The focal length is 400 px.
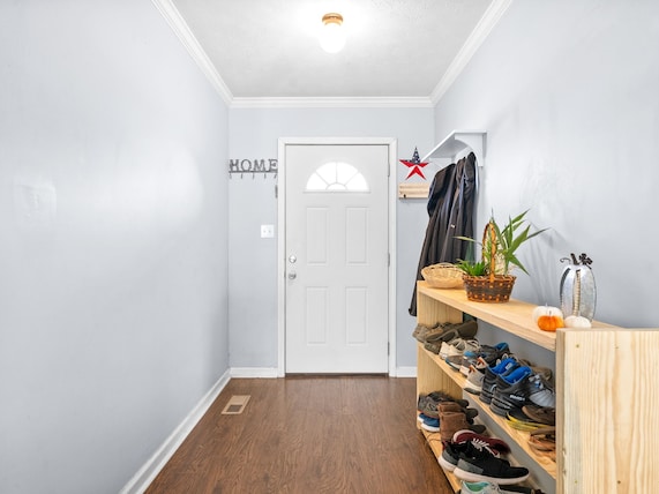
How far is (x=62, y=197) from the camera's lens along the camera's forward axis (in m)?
1.30

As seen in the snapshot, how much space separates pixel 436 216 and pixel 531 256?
3.38 feet

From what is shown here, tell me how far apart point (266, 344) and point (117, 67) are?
238cm

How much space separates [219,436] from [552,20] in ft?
8.60

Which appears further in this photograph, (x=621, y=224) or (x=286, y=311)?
(x=286, y=311)

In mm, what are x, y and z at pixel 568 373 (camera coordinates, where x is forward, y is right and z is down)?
(952, 566, 299)

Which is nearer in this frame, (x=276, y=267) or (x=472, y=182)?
(x=472, y=182)

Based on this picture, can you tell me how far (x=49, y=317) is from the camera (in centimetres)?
124

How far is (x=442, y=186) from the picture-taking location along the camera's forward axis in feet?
9.01

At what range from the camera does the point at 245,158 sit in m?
3.43

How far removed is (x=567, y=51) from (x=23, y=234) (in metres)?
1.90

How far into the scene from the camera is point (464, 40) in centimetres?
247

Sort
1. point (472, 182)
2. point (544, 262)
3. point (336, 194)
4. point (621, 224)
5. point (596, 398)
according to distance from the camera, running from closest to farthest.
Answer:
point (596, 398), point (621, 224), point (544, 262), point (472, 182), point (336, 194)

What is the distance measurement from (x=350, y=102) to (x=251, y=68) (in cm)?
91

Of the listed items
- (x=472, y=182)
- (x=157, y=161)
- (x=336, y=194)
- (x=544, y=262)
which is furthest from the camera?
(x=336, y=194)

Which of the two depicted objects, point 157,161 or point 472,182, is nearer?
point 157,161

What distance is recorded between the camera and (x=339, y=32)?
2.14 metres

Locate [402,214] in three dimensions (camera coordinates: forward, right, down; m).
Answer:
(3.40, 0.61, -0.28)

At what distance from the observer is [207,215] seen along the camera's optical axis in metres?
2.84

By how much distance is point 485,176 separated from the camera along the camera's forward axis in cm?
230

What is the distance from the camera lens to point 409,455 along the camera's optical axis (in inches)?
83.6

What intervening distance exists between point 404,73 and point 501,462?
8.21 ft

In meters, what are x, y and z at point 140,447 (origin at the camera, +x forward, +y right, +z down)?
(1.83, -0.85, 0.90)
